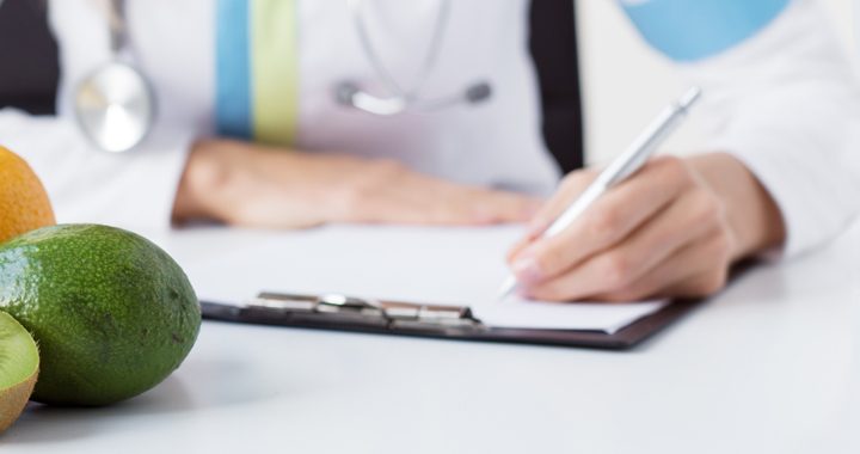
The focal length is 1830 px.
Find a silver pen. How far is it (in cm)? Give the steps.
Position in the image: (620, 169)
Edges: (498, 293), (699, 90)
Span in pixels = sqrt((699 - 498)^2 + (293 - 90)^2) = 286 px
Physical span: about 13.3 cm
Distance from the camera = focal length * physical span / span in pixels = 1830 * 13.3 / 286 = 85.1 cm
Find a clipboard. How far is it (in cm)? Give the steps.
Position in the image: (427, 320)
Edges: (201, 306), (695, 306)
Span in pixels = 695 - 201 = 494 px
Physical span: about 21.3 cm
Distance from the camera = focal length * physical span / span in pixels = 1830 * 21.3 / 494 = 78.9 cm
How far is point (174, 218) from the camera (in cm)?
114.2
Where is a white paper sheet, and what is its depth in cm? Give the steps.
Position in the image: (382, 272)
Edges: (157, 240), (662, 305)
Span in pixels = sqrt((662 - 157)^2 + (305 - 240)^2) = 509 px
Physical span: about 25.4 cm
Distance from the camera = focal length * physical span / span in pixels = 1830 * 25.4 / 509 = 91.3 cm
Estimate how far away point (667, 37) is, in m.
1.100
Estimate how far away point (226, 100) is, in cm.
114.6
